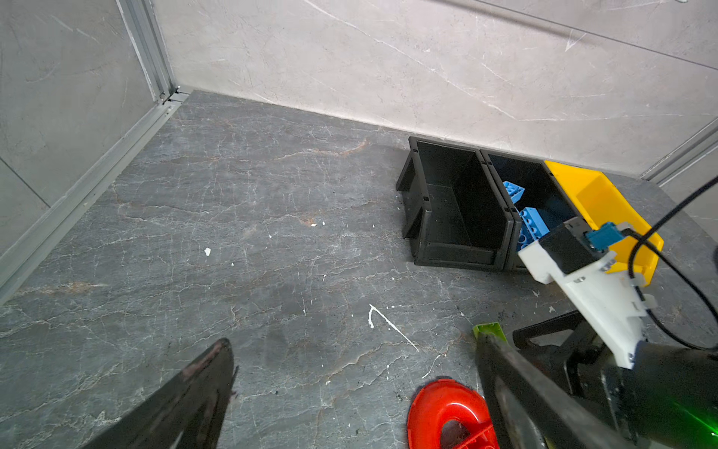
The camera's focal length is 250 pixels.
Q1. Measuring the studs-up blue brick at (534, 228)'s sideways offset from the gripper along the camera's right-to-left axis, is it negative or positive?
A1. Negative.

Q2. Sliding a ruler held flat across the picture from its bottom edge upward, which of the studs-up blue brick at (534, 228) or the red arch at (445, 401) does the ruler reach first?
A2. The red arch.

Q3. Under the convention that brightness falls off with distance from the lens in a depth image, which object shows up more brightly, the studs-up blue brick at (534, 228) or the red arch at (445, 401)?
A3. The red arch.

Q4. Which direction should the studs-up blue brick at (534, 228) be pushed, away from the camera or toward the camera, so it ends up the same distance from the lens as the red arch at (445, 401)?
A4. Toward the camera.

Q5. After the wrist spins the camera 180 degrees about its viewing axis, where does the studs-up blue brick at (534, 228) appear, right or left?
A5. Left.

